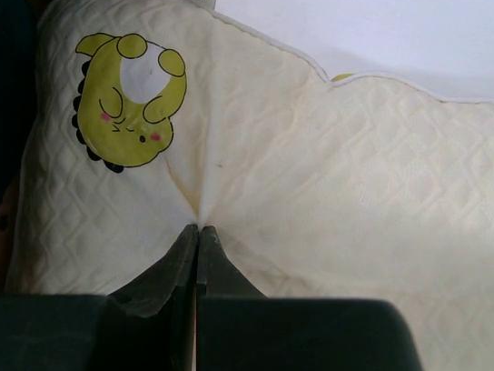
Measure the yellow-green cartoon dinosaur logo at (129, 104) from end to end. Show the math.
True size ≈ 5.7 cm
Opposite edges: (127, 168), (132, 33)
Size in the image = √((132 - 127)² + (168 - 33)²) = 135 px
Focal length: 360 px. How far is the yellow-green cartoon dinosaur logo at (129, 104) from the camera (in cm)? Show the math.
Distance = focal length × true size / size in the image = 360 × 5.7 / 135 = 15.2 cm
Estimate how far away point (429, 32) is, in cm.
26.4
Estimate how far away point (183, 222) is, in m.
0.146
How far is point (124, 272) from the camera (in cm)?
14.7
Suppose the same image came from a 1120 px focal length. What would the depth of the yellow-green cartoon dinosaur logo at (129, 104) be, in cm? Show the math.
Distance = focal length × true size / size in the image = 1120 × 5.7 / 135 = 47.3 cm
